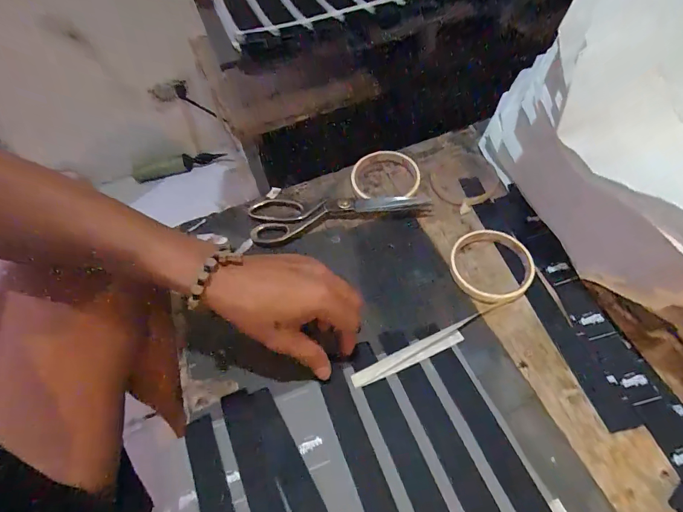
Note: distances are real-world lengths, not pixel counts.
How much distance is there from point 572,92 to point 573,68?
0.024 m

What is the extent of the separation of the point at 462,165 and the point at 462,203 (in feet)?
0.222

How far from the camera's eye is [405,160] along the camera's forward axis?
1.655ft

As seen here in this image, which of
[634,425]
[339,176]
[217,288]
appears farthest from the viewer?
[339,176]

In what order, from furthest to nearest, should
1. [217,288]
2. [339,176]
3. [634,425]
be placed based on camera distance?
[339,176] > [634,425] > [217,288]

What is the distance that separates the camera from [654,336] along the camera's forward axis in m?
0.357

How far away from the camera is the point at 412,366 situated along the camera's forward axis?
0.359 m

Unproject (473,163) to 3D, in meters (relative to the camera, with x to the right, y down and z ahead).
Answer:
(0.175, -0.122, 0.491)

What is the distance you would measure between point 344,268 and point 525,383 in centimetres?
21.8

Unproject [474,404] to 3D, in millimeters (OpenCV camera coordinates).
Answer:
(122, 136, 340)

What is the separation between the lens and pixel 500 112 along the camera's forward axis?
19.82 inches

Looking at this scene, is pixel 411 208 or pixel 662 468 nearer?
pixel 662 468

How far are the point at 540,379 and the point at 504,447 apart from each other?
0.073 meters

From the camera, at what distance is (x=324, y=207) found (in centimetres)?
46.5

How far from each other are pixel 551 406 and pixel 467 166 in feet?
0.992

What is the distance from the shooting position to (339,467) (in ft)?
1.013

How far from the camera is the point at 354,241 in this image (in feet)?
1.494

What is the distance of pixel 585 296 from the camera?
38.8 cm

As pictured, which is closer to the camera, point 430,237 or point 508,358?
point 508,358

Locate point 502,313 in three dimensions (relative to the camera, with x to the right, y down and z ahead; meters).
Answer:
(0.167, 0.059, 0.385)

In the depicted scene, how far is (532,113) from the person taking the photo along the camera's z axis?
462 millimetres

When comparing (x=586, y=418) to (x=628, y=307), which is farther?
(x=628, y=307)
